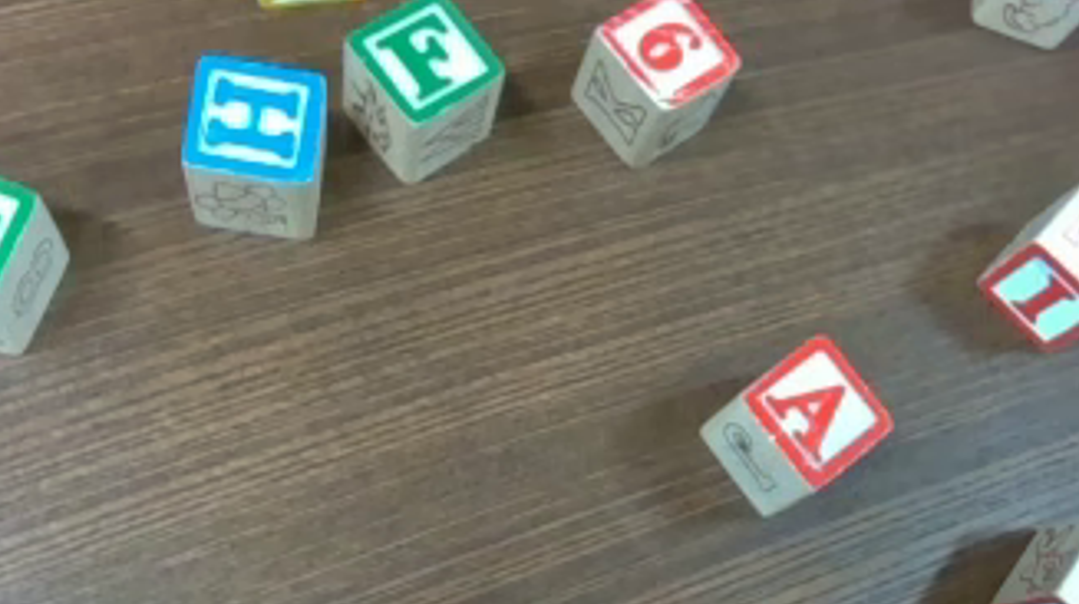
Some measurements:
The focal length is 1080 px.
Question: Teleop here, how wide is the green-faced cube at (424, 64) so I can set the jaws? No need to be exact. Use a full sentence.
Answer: The estimated width of the green-faced cube at (424, 64) is 4 cm.

